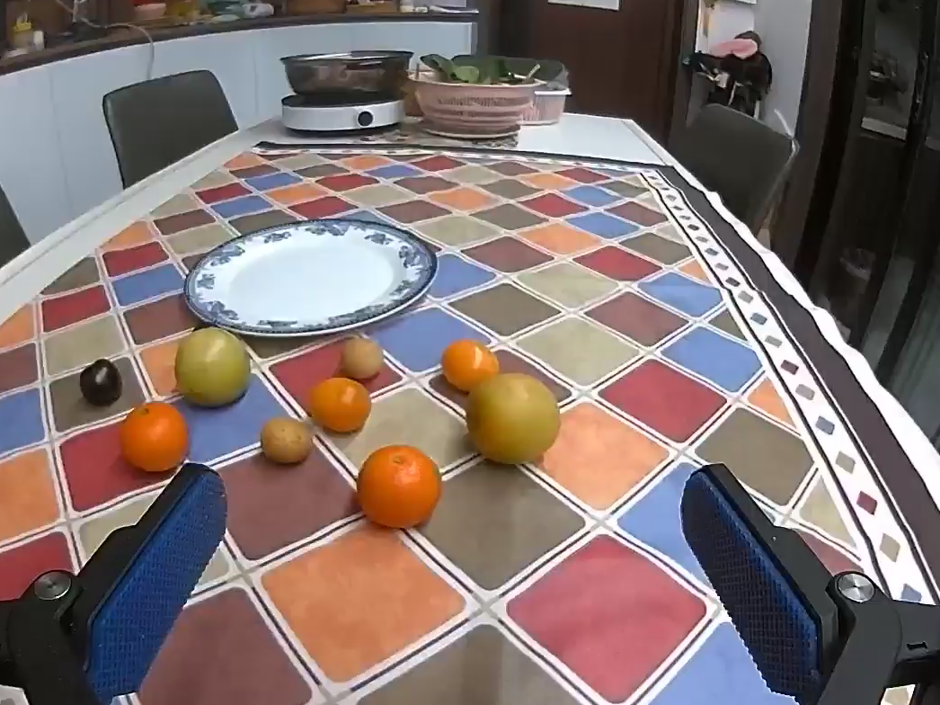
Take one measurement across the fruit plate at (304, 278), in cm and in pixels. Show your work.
Actual size ≈ 21.5 cm
Edges: (185, 293), (436, 261)
Size in pixels = sqrt((436 - 185)^2 + (293 - 261)^2) = 253 px
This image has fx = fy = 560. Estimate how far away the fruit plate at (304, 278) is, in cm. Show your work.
Distance = focal length * actual size / size in pixels = 560 * 21.5 / 253 = 47.6 cm
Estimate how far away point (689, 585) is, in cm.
21.6
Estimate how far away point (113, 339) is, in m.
0.377
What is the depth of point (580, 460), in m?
0.292
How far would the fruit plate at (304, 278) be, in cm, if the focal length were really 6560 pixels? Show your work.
Distance = focal length * actual size / size in pixels = 6560 * 21.5 / 253 = 557.5 cm
